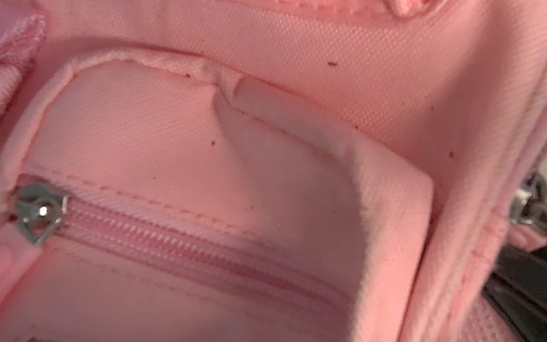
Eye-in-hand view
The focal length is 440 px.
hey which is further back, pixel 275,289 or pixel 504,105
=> pixel 275,289
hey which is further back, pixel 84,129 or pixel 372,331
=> pixel 84,129
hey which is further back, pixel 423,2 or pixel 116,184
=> pixel 116,184
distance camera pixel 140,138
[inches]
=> 4.1 in
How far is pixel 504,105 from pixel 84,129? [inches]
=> 3.5 in
